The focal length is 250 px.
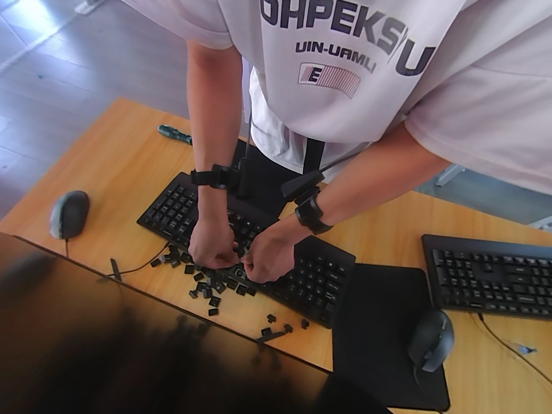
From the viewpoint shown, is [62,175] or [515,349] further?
[62,175]

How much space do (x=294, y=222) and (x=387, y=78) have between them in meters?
0.224

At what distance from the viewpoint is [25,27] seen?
1.693 metres

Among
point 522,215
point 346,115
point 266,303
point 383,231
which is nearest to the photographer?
point 346,115

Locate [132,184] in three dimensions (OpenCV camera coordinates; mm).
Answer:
(-339, -53, 581)

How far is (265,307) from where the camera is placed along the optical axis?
0.475 meters

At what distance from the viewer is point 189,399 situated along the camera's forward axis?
0.418 m

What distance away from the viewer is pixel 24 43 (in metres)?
1.639

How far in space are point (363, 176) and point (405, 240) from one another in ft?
1.015

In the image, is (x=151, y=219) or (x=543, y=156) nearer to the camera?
(x=543, y=156)

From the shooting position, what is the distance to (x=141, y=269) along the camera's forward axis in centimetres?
48.9

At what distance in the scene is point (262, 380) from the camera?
433mm

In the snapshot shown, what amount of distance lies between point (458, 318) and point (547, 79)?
464 mm

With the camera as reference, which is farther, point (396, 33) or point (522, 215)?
point (522, 215)

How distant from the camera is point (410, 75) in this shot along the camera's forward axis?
0.629 feet

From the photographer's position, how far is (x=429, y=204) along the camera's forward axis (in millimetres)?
582

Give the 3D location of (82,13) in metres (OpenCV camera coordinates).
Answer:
(-1.469, -1.469, 1.865)

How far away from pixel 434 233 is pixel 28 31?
8.755 ft

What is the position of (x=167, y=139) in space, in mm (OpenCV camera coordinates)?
(-283, -176, 639)

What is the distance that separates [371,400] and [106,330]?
486mm

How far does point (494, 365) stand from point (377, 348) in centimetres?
19.8

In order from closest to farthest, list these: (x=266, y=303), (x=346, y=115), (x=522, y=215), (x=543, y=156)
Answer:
(x=543, y=156) → (x=346, y=115) → (x=266, y=303) → (x=522, y=215)

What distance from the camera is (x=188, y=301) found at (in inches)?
18.53
